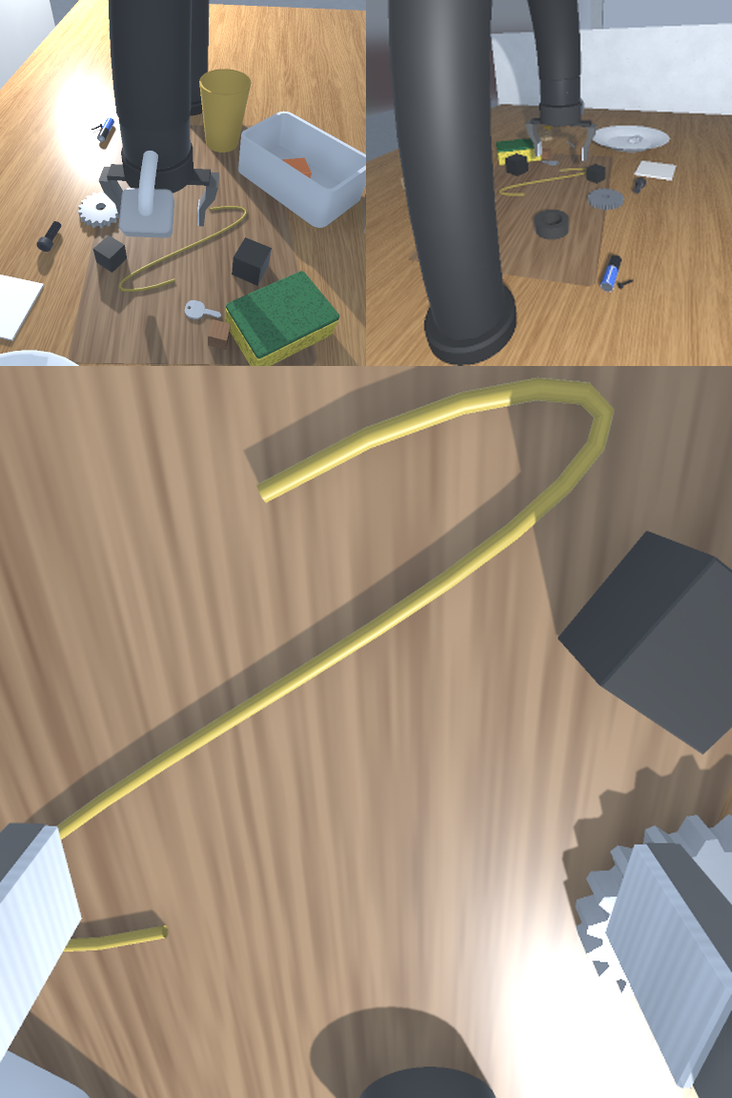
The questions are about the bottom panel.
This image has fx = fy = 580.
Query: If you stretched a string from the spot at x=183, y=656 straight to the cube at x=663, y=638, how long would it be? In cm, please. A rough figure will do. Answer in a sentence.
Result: The estimated distance from the cube at x=663, y=638 to the spot at x=183, y=656 is 10 cm.
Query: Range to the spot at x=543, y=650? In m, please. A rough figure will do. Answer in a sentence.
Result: Seen from the camera, the spot at x=543, y=650 lies at a depth of 0.13 m.
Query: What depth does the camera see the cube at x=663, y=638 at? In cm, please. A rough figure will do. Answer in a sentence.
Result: Measured from the camera, the cube at x=663, y=638 is 10 cm away.
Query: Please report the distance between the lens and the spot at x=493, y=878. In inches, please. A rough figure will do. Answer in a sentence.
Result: The spot at x=493, y=878 is at a depth of 6 in.
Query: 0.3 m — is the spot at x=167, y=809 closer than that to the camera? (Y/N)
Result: Y
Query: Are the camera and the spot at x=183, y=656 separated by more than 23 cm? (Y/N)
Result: N
